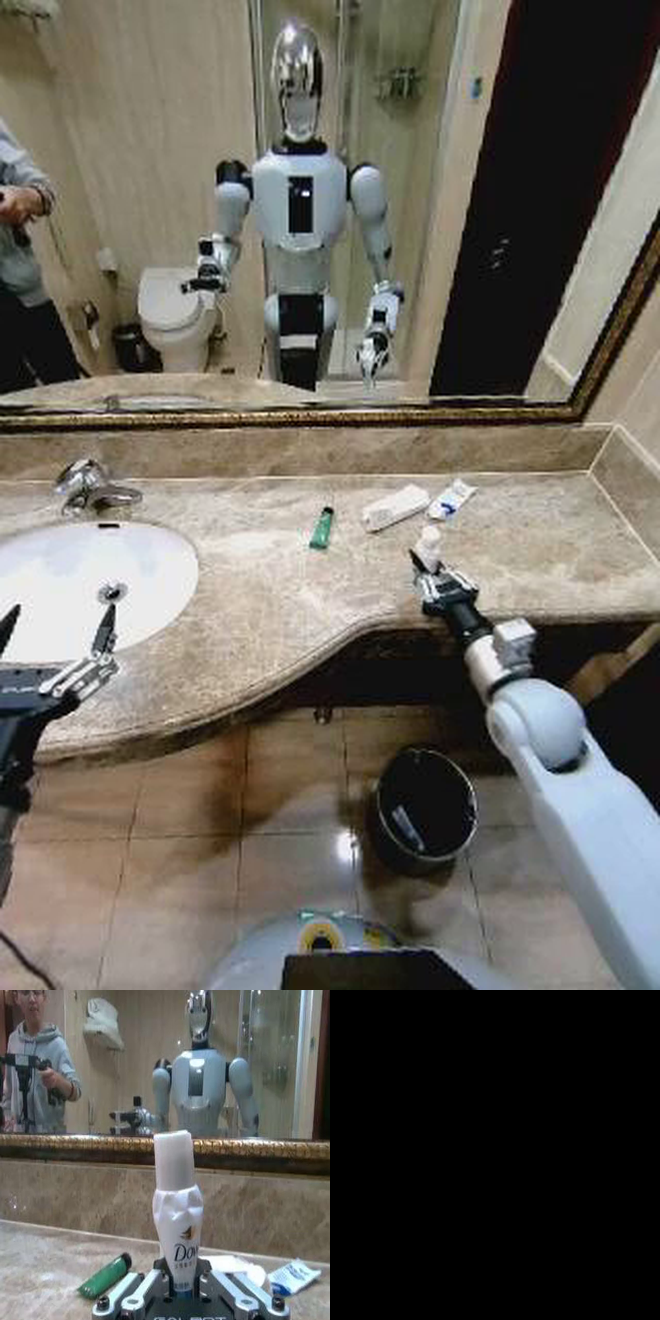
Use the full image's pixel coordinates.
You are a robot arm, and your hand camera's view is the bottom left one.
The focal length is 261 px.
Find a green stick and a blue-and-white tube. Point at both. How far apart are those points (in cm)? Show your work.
Green stick: pixel (105, 1276), depth ≈ 43.3 cm
Blue-and-white tube: pixel (293, 1276), depth ≈ 44.2 cm
Offset in the image plane ≈ 31.8 cm
Depth offset = 44.2 - 43.3 = 0.9 cm
Distance = sqrt(offset in the image plane^2 + depth offset^2) = sqrt(31.8^2 + 0.9^2) = 31.8 cm
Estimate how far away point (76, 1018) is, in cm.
195.2
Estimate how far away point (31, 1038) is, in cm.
142.2
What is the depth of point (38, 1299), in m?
0.409
